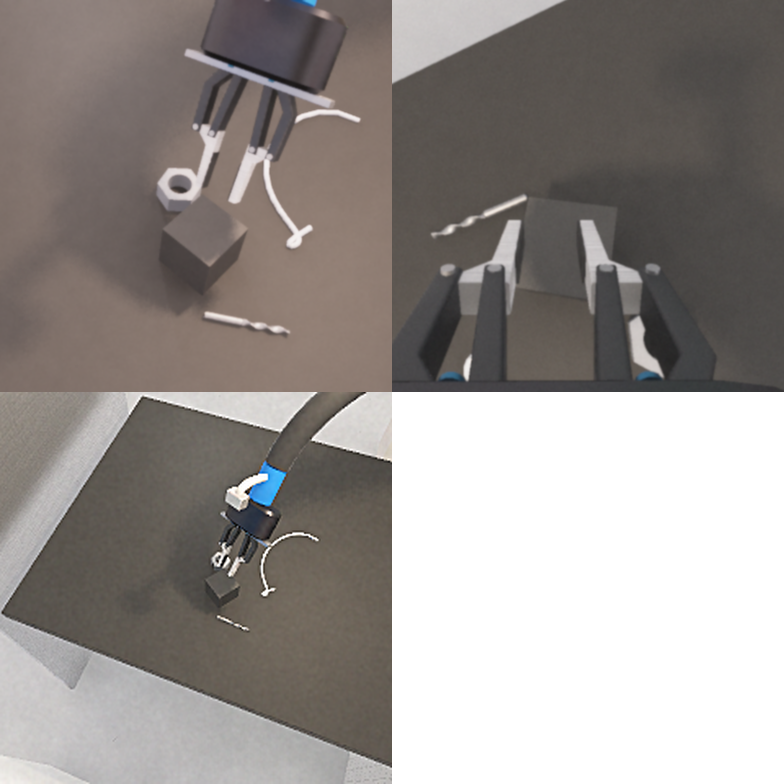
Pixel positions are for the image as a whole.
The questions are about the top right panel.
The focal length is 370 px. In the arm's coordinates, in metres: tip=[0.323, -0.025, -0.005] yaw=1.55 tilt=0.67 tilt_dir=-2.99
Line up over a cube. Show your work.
Cube: at (558, 246)
Spot straight below the gripper: (562, 251)
Offset right in the picture: about -0.002 m
Offset up in the picture: about 0.003 m
Picture right, in the arm's axes = (cos(yaw), sin(yaw)) = (cos(1.55), sin(1.55)) = (0.021, 1.000)
Picture up, in the arm's axes = (-sin(yaw), cos(yaw)) = (-1.000, 0.021)
Move = offset right * picture right + offset up * picture up = -0.002 * (0.021, 1.000) + 0.003 * (-1.000, 0.021) = (-0.003, -0.002) m
New position = tip + move = (0.323, -0.025) + (-0.003, -0.002) = (0.320, -0.027) m
Length of the move = sqrt((-0.003)^2 + (-0.002)^2) = 0.004 m
Lined up before the move (within 0.02 m)? 0.004 < 0.02, so yes
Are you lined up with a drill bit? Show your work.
Drill bit: at (483, 215)
Spot straight below the gripper: (562, 251)
Offset right in the picture: about -0.065 m
Offset up in the picture: about 0.037 m
Picture right, in the arm's axes = (cos(yaw), sin(yaw)) = (cos(1.55), sin(1.55)) = (0.021, 1.000)
Picture up, in the arm's axes = (-sin(yaw), cos(yaw)) = (-1.000, 0.021)
Move = offset right * picture right + offset up * picture up = -0.065 * (0.021, 1.000) + 0.037 * (-1.000, 0.021) = (-0.038, -0.064) m
New position = tip + move = (0.323, -0.025) + (-0.038, -0.064) = (0.285, -0.089) m
Length of the move = sqrt((-0.038)^2 + (-0.064)^2) = 0.074 m
Lined up (within 0.02 m)? 0.074 >= 0.02, so no
